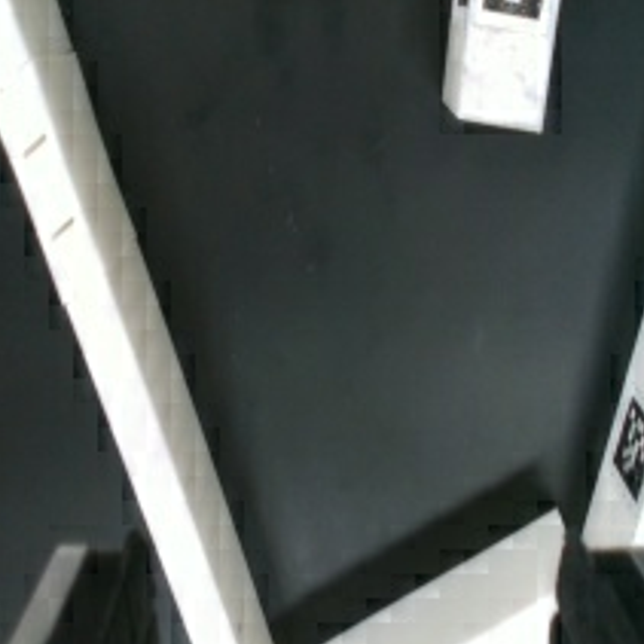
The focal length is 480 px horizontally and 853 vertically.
**Question:** Would the spot at pixel <468, 407> be more than 10 cm from the camera in this shot?
A) Yes B) No
**Answer:** A

**Question:** Estimate the distance that separates the spot at pixel <578, 273> and the spot at pixel <47, 163>.
A) 22.3 cm B) 31.4 cm
**Answer:** A

**Question:** Please report the distance between the lens and the spot at pixel <395, 584>.
A) 25.0 cm B) 12.1 cm C) 17.4 cm D) 35.9 cm
**Answer:** A

**Question:** The spot at pixel <126, 260> — depth?
A) 42.4 cm B) 20.9 cm
**Answer:** B

**Question:** does the spot at pixel <47, 163> exceed 14 cm in distance from the camera
A) Yes B) No
**Answer:** A

**Question:** Can you measure the spot at pixel <126, 260> to the spot at pixel <468, 407>?
A) 26.2 cm B) 43.2 cm C) 15.9 cm
**Answer:** C

**Question:** Camera distance of the spot at pixel <508, 309>?
A) 41.3 cm B) 21.8 cm
**Answer:** B

